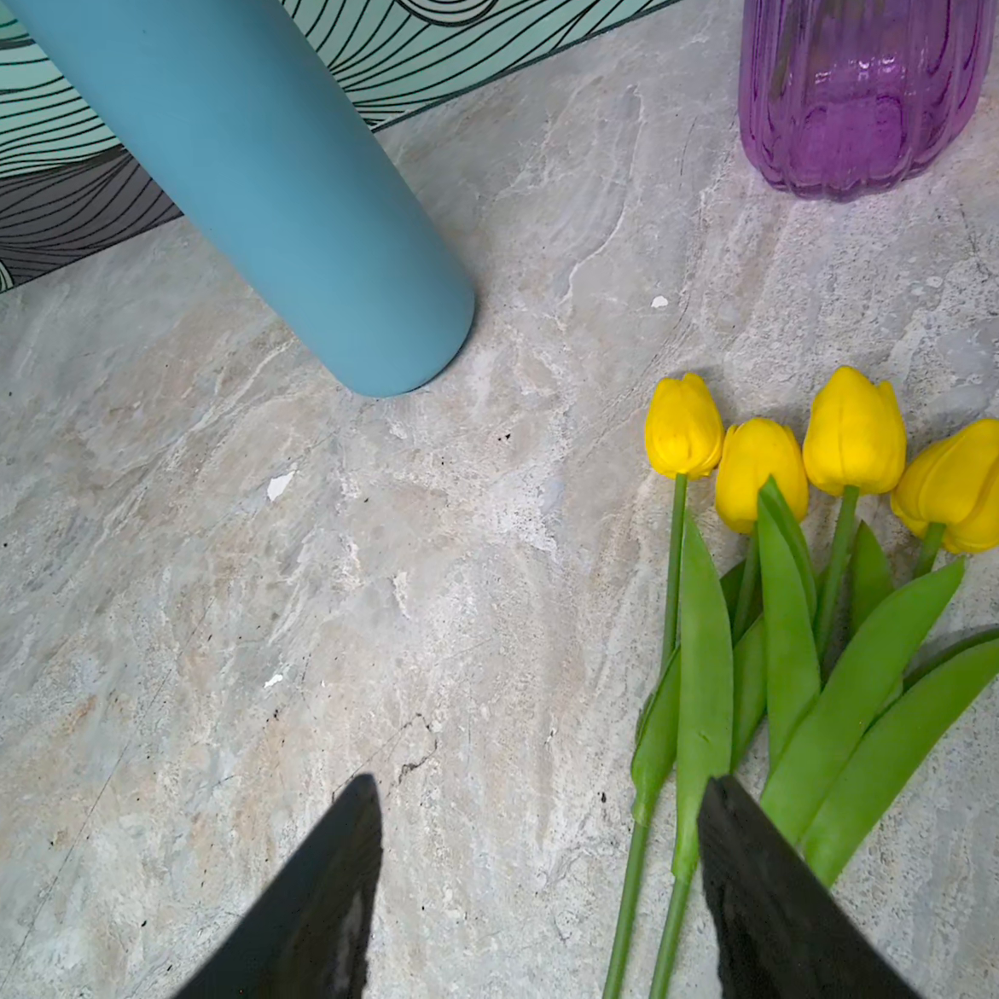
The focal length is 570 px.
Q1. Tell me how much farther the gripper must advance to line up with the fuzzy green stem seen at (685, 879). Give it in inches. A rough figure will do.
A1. 2

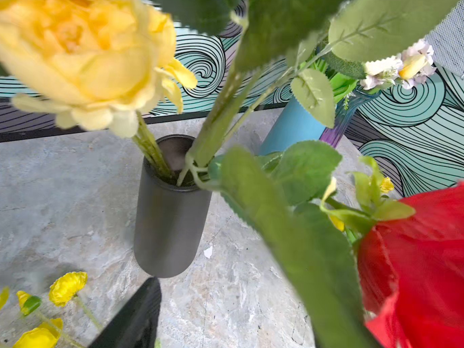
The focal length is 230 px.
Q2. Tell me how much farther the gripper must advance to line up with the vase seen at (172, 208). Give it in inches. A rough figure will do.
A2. 4

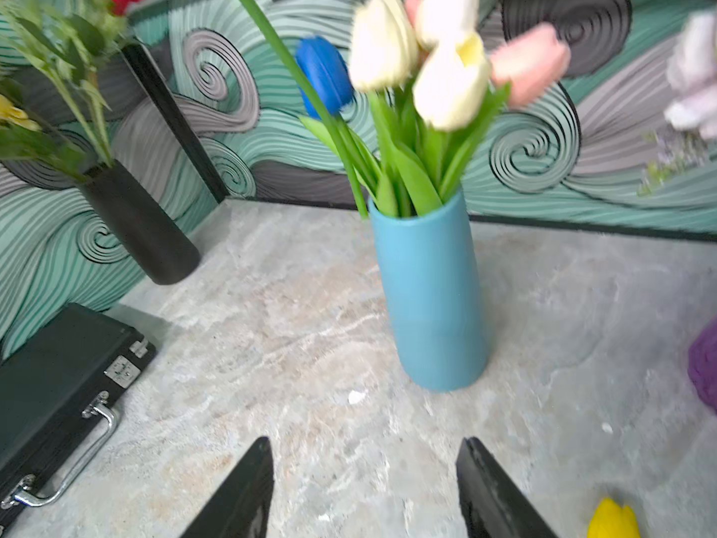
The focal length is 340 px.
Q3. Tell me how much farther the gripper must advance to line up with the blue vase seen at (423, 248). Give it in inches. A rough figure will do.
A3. 7

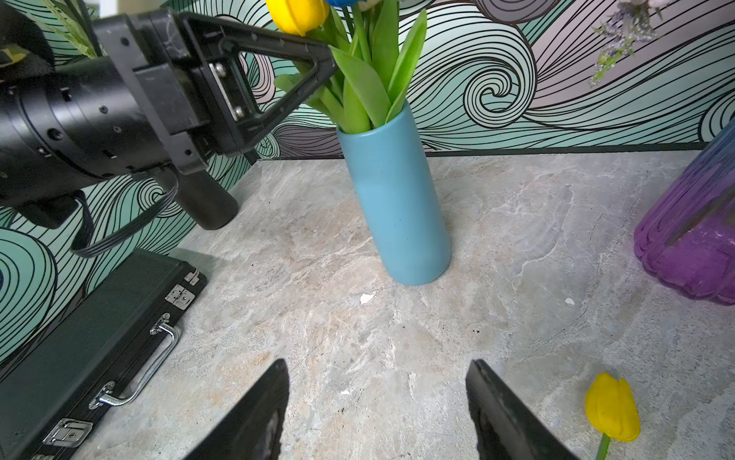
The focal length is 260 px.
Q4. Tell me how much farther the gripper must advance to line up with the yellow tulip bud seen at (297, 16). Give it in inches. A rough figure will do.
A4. 5

